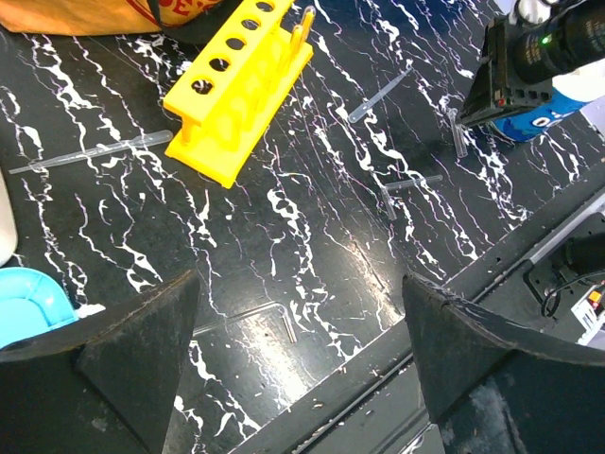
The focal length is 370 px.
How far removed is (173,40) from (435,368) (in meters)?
0.477

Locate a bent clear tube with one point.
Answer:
(255, 312)

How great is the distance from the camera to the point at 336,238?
426 millimetres

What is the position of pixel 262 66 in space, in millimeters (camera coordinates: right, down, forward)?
(-49, -195, 436)

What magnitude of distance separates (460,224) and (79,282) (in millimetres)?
443

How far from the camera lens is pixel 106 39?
0.422 meters

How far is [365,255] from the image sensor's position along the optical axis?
430mm

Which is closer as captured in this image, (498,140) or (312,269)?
(312,269)

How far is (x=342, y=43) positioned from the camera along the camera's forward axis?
52.3 centimetres

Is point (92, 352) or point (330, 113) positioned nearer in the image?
point (92, 352)

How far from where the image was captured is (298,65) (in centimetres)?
46.9

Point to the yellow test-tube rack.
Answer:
(241, 90)

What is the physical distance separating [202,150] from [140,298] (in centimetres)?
31.2

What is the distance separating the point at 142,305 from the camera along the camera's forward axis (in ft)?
0.331

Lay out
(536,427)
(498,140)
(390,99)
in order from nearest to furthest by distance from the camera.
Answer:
(536,427), (390,99), (498,140)

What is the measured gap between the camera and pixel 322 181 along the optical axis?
1.458 feet

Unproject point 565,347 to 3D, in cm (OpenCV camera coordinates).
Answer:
(5.3, 2.4, 7.4)

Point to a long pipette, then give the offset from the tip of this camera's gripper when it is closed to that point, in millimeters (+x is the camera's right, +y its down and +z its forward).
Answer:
(95, 151), offset (-215, -101, 230)

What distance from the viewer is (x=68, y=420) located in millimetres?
68

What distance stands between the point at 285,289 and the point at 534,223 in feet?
1.263
